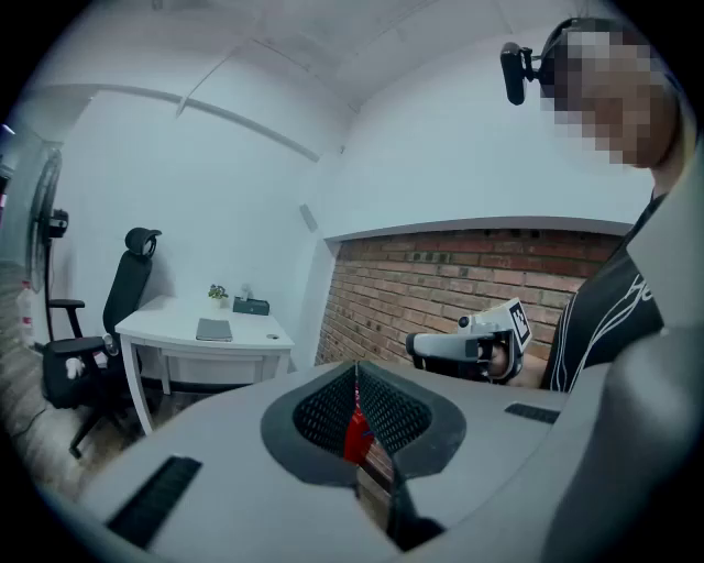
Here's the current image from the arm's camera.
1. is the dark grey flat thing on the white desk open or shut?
shut
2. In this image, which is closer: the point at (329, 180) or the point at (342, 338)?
The point at (342, 338).
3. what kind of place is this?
an office-like room with white walls
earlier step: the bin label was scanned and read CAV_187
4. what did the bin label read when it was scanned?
the bin label read CAV_187.
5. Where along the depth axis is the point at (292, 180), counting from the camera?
1194 millimetres.
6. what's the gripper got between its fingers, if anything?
something red, not clear what
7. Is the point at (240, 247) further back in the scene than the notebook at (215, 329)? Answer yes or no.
Yes.
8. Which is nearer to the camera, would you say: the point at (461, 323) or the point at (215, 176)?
The point at (461, 323).
